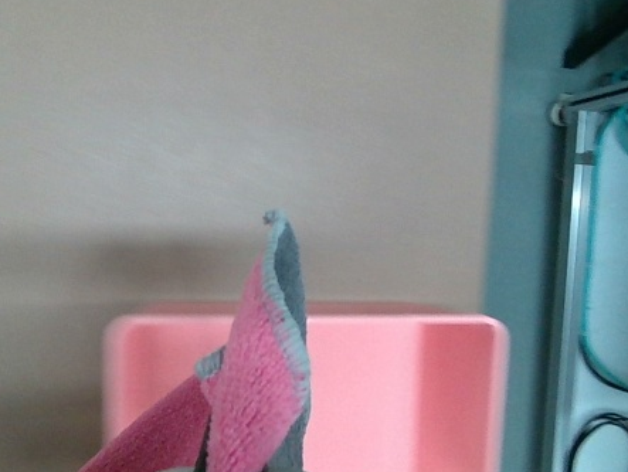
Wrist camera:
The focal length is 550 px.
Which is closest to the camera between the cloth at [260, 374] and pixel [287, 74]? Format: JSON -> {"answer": "cloth at [260, 374]"}
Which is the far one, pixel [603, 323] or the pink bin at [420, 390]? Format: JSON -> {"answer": "pixel [603, 323]"}
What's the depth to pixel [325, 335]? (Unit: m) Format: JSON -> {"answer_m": 0.431}
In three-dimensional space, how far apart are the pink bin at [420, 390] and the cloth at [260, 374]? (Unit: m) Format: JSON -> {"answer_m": 0.349}
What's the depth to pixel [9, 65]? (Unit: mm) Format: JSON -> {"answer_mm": 368}
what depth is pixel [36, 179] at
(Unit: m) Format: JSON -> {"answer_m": 0.376}
